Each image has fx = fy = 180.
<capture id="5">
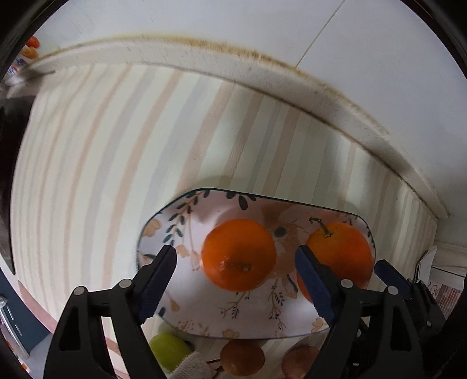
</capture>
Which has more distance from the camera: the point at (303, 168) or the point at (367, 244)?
The point at (303, 168)
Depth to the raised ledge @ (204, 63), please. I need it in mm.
151 mm
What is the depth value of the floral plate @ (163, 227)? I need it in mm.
151 mm
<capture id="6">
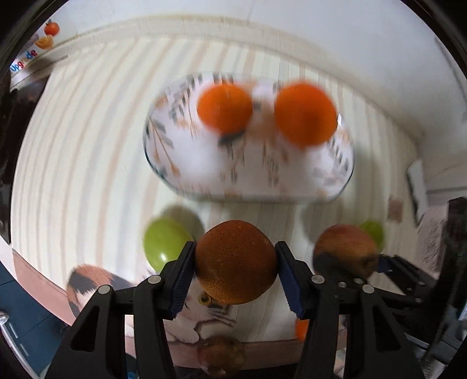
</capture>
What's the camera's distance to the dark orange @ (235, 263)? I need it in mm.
93 mm
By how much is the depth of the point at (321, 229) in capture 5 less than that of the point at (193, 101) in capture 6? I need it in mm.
60 mm
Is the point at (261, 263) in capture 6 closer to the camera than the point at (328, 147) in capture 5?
Yes
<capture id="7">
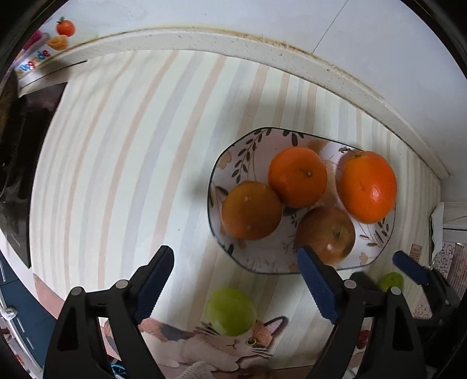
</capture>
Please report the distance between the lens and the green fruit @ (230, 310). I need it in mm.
153 mm
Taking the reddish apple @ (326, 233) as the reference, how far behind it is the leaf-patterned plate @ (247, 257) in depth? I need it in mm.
31 mm
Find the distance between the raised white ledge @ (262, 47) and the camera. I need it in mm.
179 mm
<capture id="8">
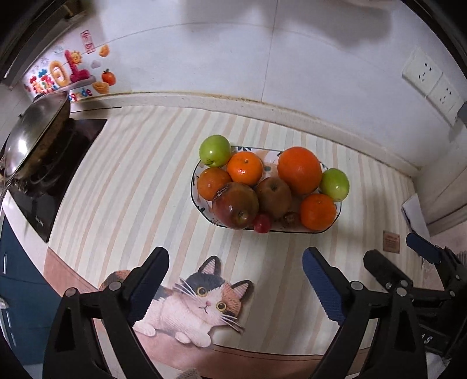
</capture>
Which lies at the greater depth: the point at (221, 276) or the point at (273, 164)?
The point at (273, 164)
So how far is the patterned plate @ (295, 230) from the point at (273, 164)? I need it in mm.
138 mm
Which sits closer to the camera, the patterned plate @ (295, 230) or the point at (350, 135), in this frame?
The patterned plate @ (295, 230)
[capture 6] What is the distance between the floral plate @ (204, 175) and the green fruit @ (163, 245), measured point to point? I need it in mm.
89 mm
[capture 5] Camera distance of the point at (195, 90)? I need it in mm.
171 mm
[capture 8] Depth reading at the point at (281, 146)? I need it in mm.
373 mm
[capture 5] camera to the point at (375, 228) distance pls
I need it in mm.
202 mm
